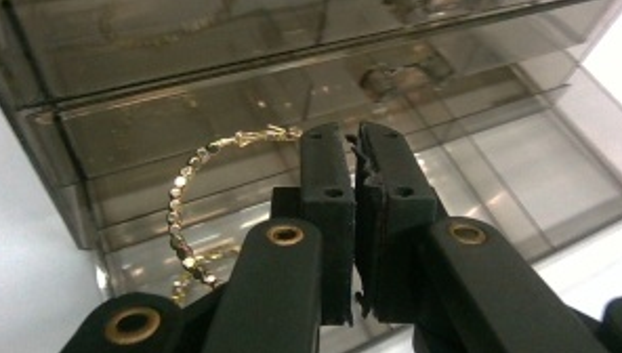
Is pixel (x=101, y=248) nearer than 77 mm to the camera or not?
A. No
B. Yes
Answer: A.
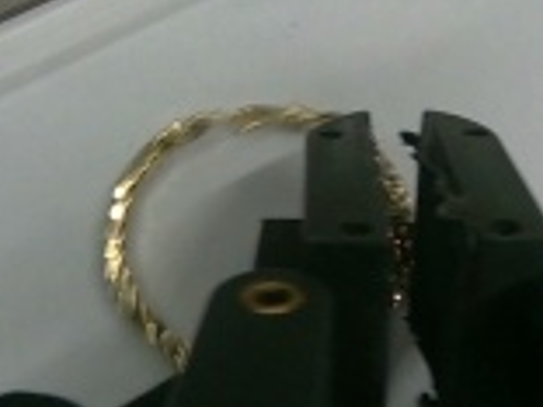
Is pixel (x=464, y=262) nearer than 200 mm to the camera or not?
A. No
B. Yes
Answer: B.
